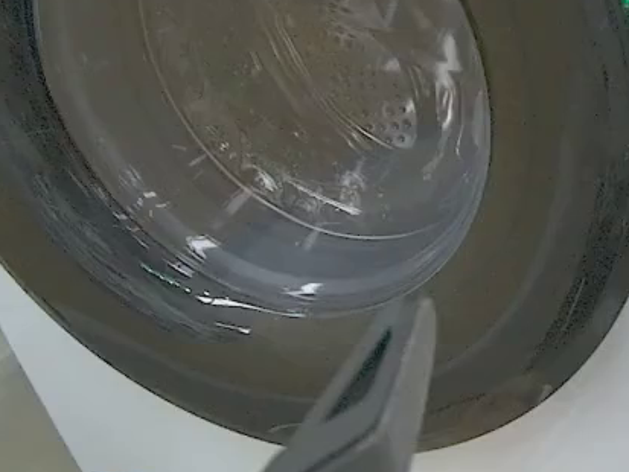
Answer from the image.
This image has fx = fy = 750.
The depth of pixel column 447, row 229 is 49.5 cm.
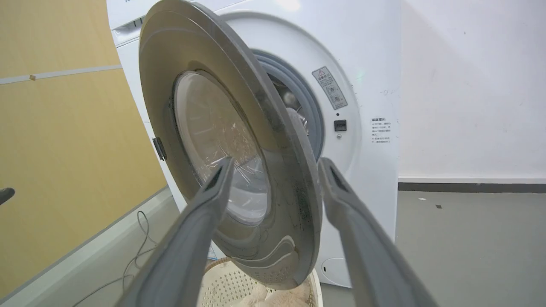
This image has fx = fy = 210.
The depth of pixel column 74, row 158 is 85.4 cm.
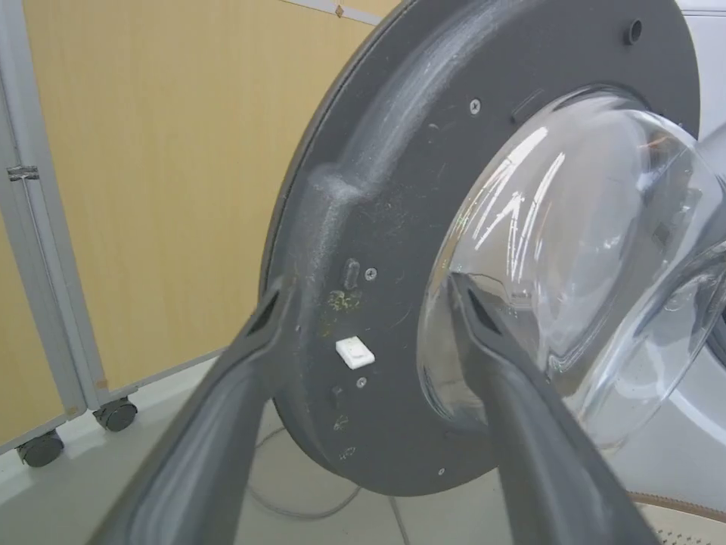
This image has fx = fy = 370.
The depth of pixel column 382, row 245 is 18.9 cm.
